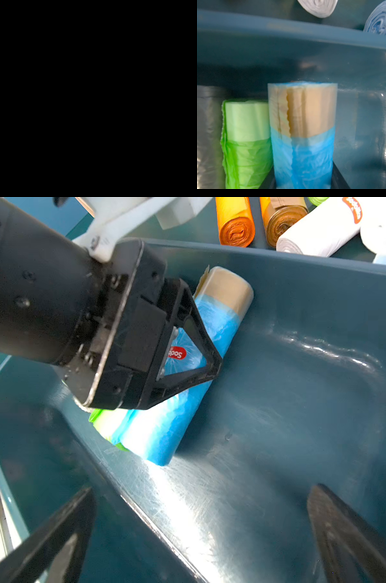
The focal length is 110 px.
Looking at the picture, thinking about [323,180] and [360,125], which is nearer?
[323,180]

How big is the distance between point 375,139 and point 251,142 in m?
0.164

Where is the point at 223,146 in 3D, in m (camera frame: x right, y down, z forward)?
(-0.049, 0.035, 0.080)

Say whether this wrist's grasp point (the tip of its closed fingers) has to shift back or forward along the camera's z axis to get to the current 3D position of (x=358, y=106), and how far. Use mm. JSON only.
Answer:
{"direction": "forward", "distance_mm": 39}

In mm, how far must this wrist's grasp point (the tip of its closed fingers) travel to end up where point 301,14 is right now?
141

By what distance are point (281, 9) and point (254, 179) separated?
0.149 meters

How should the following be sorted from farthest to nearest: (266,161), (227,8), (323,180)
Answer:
1. (227,8)
2. (266,161)
3. (323,180)

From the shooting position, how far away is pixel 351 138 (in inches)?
5.23

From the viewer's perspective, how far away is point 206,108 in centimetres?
7.8

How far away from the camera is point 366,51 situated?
6.2cm

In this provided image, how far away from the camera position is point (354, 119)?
13.1cm

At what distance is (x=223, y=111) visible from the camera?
0.081 metres

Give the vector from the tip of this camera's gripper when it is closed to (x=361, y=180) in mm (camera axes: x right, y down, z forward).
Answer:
(94, 64, 48)

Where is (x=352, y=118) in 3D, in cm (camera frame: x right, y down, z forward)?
(8.0, 3.0, 13.1)

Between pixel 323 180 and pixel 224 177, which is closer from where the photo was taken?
pixel 323 180

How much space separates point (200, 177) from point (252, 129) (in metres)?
0.049

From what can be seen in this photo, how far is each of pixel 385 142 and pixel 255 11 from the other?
22.7cm

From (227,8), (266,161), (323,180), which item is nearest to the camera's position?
(323,180)

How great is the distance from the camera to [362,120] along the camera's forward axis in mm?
133

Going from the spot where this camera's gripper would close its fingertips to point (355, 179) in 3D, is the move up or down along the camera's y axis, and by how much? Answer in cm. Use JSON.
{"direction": "down", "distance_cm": 6.0}

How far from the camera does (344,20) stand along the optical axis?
0.125 metres

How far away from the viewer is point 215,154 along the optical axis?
82 millimetres

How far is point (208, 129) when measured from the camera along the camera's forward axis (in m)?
0.080

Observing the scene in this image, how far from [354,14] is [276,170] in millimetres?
172

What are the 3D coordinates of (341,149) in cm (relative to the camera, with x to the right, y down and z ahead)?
(6.7, 7.0, 13.2)
